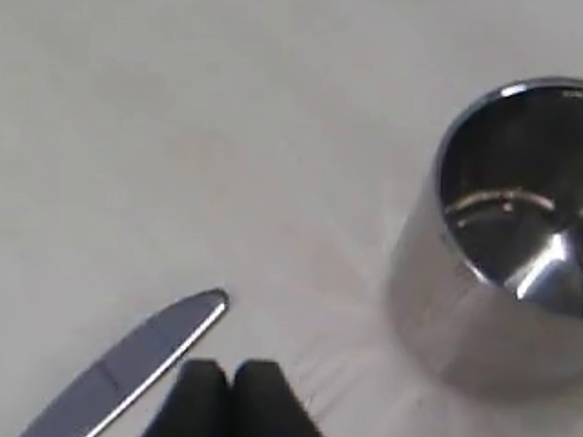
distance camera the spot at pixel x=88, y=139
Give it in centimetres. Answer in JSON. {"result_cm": 31}
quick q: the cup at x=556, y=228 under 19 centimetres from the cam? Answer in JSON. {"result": false}
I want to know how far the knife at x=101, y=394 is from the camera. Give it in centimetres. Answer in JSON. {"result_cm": 27}
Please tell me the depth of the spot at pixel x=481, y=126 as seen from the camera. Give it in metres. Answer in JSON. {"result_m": 0.26}
